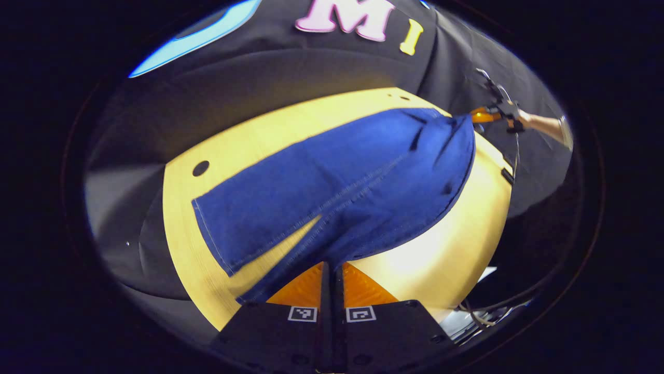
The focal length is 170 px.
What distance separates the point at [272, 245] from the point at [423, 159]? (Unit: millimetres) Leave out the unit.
324
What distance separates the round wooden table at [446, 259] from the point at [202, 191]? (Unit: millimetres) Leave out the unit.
457
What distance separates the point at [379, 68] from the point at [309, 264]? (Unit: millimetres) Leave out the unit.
688
